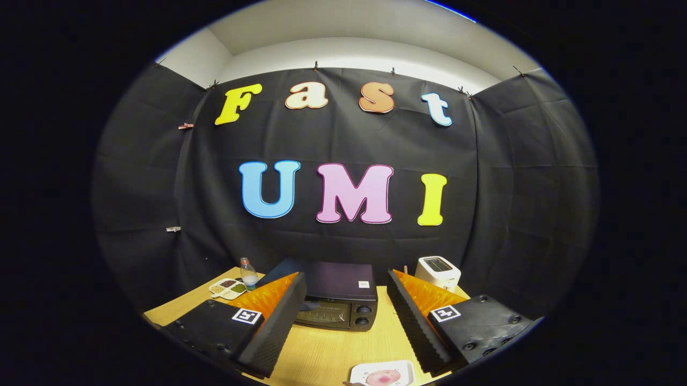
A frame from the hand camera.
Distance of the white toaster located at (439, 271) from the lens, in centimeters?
That's 53.1 centimeters.
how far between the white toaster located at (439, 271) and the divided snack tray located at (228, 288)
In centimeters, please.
Just about 93.7 centimeters.
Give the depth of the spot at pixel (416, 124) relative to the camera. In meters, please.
I'd estimate 0.782 meters.
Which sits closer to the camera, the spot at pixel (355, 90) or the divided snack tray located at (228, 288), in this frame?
Looks like the divided snack tray located at (228, 288).
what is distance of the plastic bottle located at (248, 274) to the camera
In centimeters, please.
Depth: 48.8 centimeters.
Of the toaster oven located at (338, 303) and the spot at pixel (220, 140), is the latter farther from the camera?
yes
